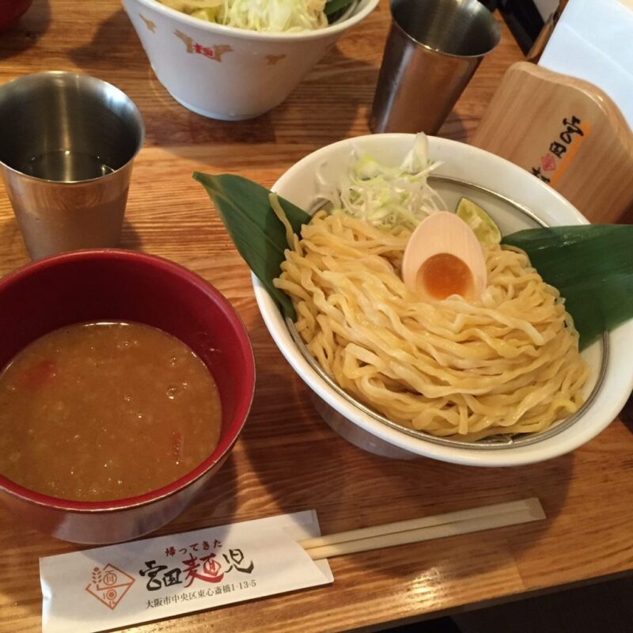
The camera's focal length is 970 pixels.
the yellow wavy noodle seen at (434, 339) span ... 0.172 m
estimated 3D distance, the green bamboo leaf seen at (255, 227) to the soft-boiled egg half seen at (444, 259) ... 0.108 m
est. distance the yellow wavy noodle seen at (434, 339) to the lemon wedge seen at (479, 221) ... 0.111 m
